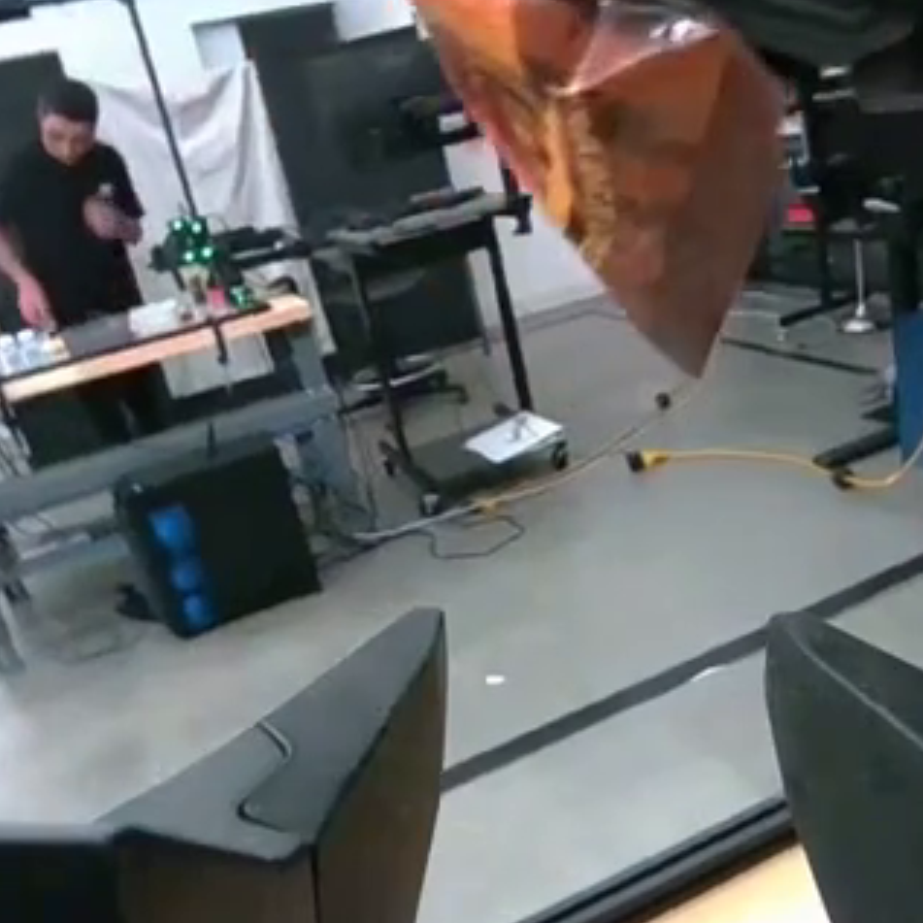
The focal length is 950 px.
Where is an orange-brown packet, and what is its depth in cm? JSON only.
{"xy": [618, 91], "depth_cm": 12.3}
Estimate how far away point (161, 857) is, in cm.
4.1
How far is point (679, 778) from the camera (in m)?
1.948
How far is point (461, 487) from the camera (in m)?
3.617
